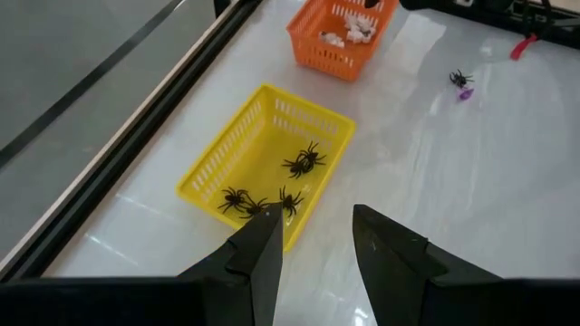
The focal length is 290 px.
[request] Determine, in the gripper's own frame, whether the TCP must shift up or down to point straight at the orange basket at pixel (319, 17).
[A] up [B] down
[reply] A
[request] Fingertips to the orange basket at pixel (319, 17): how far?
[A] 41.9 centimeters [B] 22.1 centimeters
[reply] A
